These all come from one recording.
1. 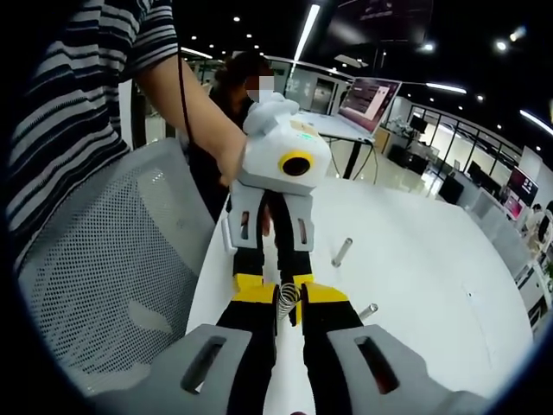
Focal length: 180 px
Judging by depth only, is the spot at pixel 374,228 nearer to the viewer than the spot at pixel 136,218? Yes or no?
No.
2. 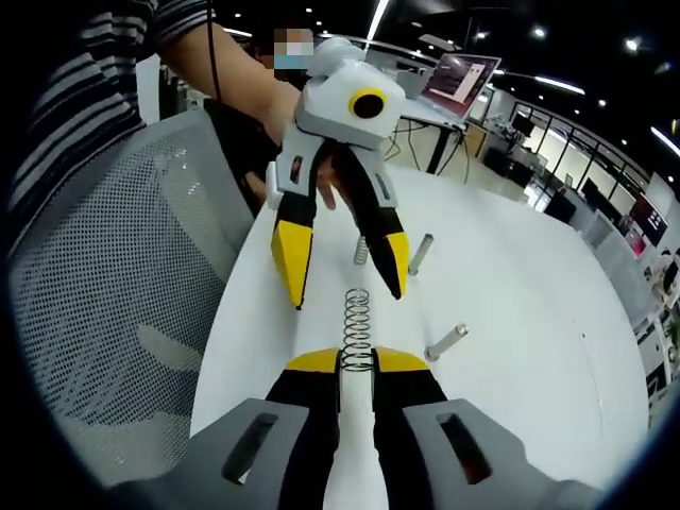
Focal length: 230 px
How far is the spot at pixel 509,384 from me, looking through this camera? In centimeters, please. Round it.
17
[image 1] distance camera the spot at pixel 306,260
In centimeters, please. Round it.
16
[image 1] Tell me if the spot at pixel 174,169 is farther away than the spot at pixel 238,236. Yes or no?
Yes.
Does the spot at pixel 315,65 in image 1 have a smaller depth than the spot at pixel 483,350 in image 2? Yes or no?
No.
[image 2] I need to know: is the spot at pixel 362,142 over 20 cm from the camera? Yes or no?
No.
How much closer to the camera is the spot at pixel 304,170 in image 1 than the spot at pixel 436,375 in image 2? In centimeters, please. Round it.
4
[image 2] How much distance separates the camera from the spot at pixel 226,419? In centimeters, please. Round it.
5
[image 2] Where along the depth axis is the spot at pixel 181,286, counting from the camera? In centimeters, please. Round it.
18
